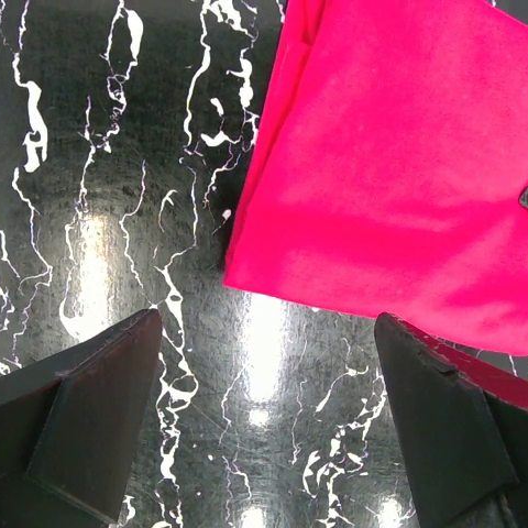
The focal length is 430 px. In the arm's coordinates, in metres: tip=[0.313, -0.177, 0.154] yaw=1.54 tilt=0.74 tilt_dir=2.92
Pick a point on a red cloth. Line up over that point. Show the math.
Red cloth: at (415, 114)
Where the gripper would land: (235, 271)
Error right in the image ≈ 0.112 m
Error up in the image ≈ 0.099 m
Image right, in the arm's axes = (cos(yaw), sin(yaw)) = (cos(1.54), sin(1.54)) = (0.031, 1.000)
Image up, in the arm's axes = (-sin(yaw), cos(yaw)) = (-1.000, 0.031)
Move = error right · image right + error up · image up = 0.112 · (0.031, 1.000) + 0.099 · (-1.000, 0.031) = (-0.096, 0.115) m
New position = tip + move = (0.313, -0.177) + (-0.096, 0.115) = (0.217, -0.062) m
Distance to move = √((-0.096)² + 0.115²) = 0.150 m
Lined up before moving (within 0.02 m)? 0.150 ≥ 0.02, so no
